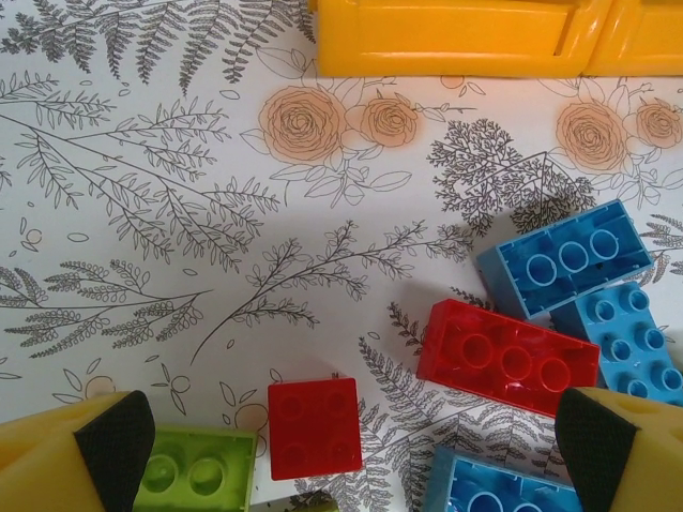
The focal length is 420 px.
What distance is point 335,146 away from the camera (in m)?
0.19

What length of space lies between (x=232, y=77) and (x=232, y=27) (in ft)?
0.09

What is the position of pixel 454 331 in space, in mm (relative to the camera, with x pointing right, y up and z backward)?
(43, -29, -158)

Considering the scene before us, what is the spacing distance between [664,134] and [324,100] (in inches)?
7.09

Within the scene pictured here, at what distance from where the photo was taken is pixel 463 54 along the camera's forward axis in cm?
17.7

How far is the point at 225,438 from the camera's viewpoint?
0.488 ft

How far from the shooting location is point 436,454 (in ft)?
0.53

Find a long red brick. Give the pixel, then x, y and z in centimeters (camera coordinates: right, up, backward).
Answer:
(507, 358), at (6.4, -4.0, -16.0)

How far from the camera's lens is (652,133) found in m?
0.22

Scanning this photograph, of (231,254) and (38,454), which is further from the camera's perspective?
(231,254)

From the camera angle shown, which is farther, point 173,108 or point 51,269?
point 173,108

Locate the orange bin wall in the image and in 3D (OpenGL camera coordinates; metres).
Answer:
(449,36), at (0.045, 0.091, -0.172)

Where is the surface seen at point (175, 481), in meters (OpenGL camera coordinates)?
(-0.057, -0.077, -0.142)

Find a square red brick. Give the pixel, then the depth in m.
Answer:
(314, 427), 0.143 m

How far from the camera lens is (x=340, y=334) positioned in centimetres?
17.3

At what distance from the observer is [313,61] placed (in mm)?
202

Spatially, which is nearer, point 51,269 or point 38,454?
point 38,454

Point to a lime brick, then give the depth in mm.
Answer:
[197, 470], 146 mm

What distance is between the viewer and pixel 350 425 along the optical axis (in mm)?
146

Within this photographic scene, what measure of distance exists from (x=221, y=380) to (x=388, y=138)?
0.425 ft
